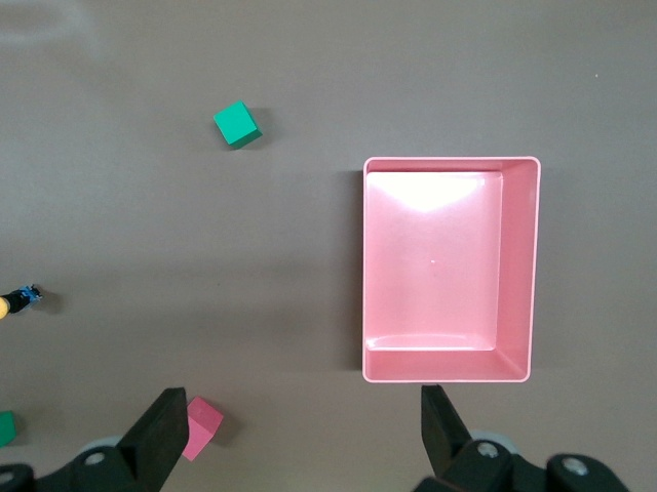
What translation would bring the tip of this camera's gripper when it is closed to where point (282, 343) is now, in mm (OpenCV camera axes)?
(-71, 104, 511)

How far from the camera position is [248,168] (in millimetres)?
643

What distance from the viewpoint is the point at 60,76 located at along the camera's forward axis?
24.93 inches

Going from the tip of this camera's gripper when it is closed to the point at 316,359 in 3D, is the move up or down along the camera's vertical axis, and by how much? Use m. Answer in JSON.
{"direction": "down", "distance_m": 0.131}

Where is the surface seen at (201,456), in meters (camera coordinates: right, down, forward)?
(-0.231, 0.373, 0.703)

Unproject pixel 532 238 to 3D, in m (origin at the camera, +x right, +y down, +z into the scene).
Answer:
(0.284, -0.013, 0.557)

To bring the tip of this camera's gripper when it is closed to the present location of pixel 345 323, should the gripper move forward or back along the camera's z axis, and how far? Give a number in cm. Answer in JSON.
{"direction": "forward", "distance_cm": 50.5}

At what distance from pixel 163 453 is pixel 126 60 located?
67.7 cm

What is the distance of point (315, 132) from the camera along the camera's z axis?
635 millimetres

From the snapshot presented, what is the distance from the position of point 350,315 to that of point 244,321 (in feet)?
0.587

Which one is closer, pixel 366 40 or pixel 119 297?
pixel 366 40

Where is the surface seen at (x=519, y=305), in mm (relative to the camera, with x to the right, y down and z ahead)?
(281, 87, 589)

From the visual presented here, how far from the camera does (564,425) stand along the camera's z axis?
26.75 inches

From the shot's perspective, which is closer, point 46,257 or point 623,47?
point 623,47

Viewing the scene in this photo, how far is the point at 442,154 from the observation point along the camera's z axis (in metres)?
0.634

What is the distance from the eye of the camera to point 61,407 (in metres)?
0.698

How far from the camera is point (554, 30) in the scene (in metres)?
0.608

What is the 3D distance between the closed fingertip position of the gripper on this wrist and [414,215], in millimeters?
514

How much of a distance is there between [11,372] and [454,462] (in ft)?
2.798

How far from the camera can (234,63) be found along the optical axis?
625 millimetres

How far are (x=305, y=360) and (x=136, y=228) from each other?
1.183 ft

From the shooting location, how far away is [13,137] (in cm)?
64.6

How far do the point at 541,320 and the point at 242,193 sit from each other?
0.539m

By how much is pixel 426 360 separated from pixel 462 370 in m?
0.059
